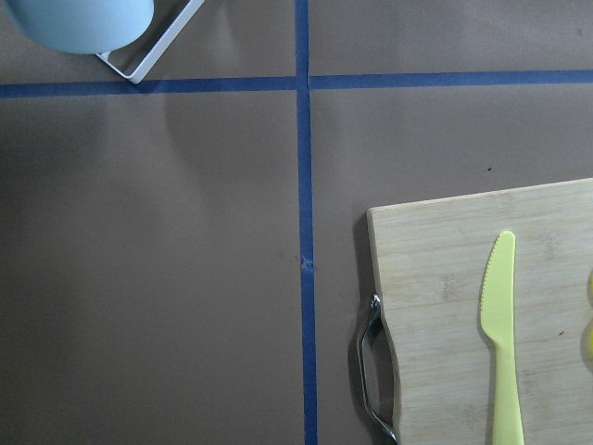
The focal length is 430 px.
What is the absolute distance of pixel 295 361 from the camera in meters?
0.313

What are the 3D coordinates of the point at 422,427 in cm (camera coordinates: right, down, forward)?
(8.9, 14.3, 30.3)

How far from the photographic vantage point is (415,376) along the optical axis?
303 millimetres

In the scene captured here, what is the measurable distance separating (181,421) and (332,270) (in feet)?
0.507

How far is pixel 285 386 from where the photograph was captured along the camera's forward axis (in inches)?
12.34

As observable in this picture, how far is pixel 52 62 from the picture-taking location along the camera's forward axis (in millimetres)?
308

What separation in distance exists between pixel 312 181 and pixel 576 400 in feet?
0.806

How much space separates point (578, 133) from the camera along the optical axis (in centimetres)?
31.5

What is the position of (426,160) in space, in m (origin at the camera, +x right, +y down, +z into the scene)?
(0.094, -0.047, 0.313)

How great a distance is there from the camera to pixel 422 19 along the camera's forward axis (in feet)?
1.026

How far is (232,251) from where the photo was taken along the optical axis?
31.2 centimetres

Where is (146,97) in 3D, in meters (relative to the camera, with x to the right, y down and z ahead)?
(-0.108, -0.091, 0.310)

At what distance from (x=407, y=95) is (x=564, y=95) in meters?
0.116

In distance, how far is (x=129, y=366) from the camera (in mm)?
310

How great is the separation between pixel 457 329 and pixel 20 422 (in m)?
0.319

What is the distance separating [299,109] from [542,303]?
0.221m

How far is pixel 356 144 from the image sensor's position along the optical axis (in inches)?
12.32

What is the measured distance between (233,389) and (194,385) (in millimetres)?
28
